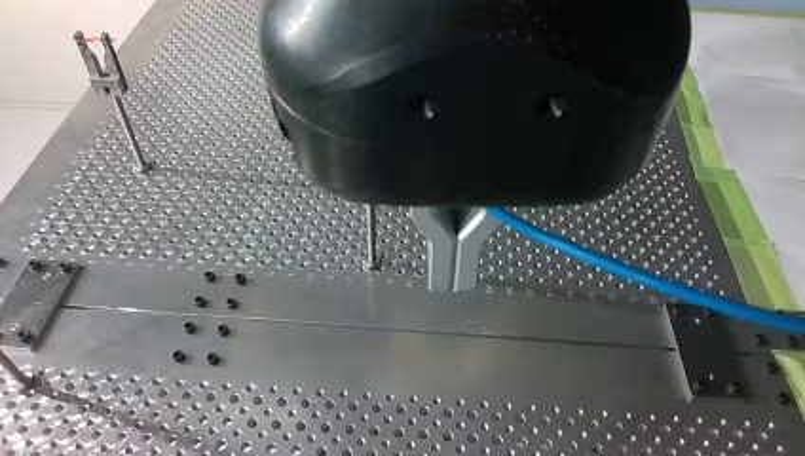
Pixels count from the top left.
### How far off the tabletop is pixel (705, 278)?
Roughly 0 mm.

